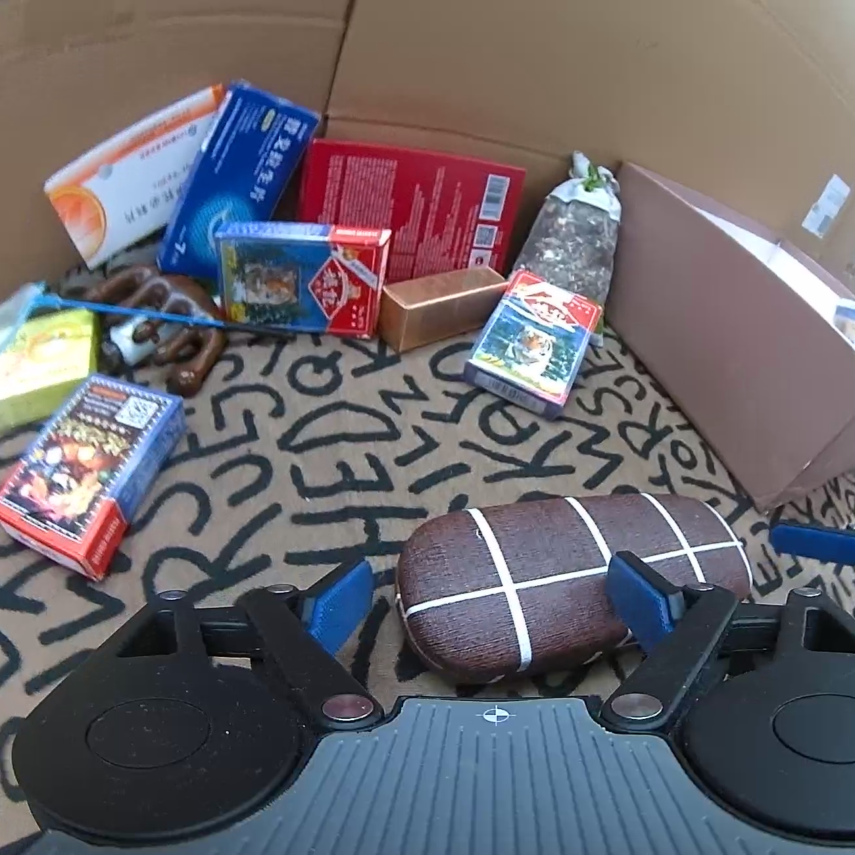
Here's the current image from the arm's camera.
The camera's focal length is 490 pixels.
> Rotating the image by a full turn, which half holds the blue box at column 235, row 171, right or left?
Left.
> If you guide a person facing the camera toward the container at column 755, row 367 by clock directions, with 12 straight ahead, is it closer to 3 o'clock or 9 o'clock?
9 o'clock.
